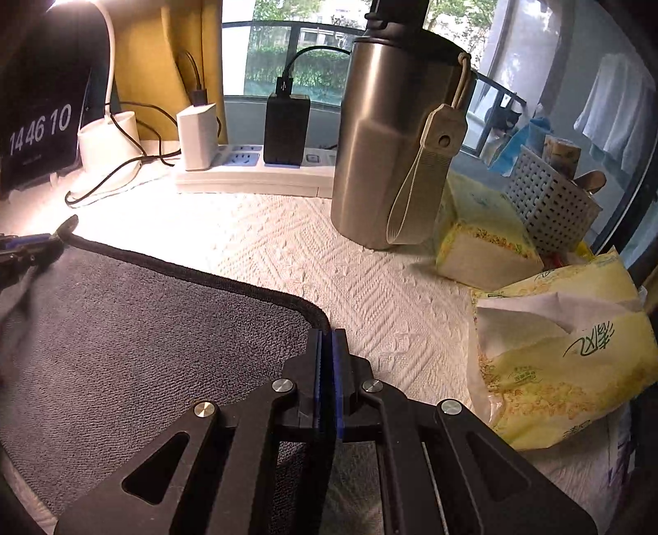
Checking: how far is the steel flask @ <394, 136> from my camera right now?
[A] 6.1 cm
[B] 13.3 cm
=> B
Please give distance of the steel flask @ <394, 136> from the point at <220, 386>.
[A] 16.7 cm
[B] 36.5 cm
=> A
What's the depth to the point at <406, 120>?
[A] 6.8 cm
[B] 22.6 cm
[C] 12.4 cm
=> C
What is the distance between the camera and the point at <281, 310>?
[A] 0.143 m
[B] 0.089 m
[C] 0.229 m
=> A
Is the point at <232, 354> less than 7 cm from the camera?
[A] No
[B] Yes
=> A
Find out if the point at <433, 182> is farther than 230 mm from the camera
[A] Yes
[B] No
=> B
